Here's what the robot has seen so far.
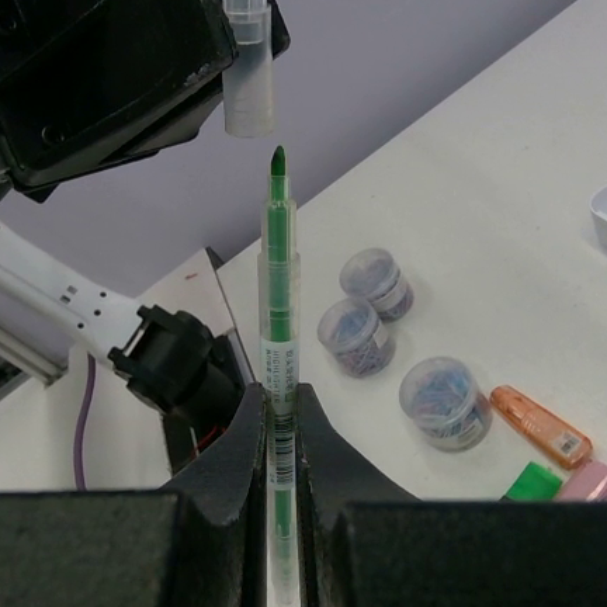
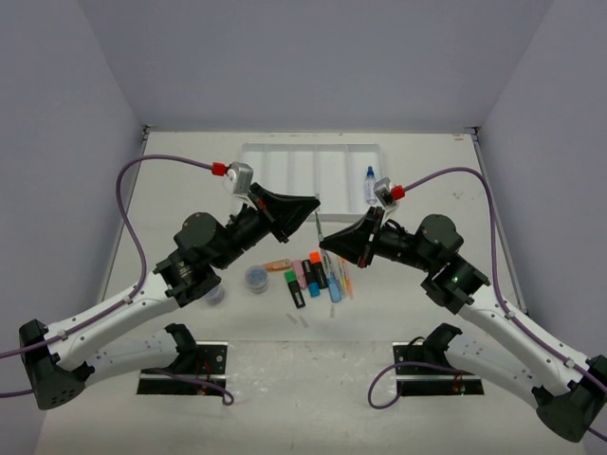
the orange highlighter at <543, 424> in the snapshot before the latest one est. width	1 inch
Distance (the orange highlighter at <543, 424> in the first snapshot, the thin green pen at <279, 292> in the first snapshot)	14 inches
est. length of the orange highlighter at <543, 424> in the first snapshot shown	3 inches
